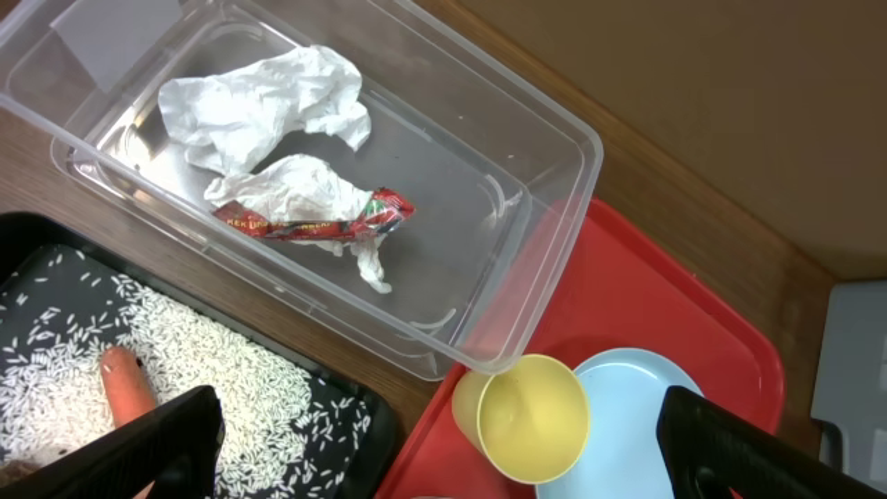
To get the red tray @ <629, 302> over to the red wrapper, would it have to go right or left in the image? Left.
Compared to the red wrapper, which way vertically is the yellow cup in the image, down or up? Down.
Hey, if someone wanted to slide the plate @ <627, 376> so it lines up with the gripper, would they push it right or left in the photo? Left.
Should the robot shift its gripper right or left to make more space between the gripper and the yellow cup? Left.
